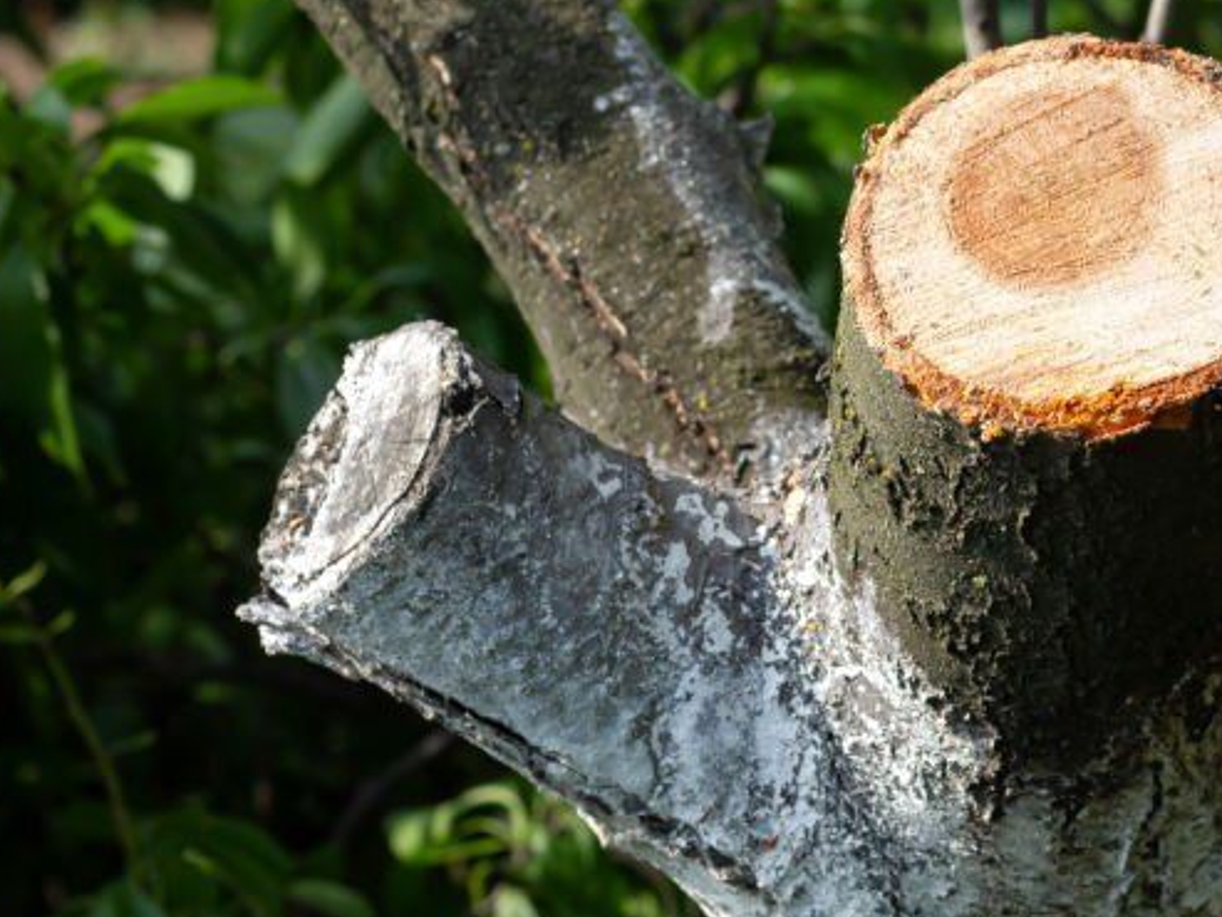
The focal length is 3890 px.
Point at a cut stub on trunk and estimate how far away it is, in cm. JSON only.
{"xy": [1074, 387], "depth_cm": 68.6}
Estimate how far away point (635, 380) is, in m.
0.844
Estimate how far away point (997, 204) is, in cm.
72.0
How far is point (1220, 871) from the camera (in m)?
0.764
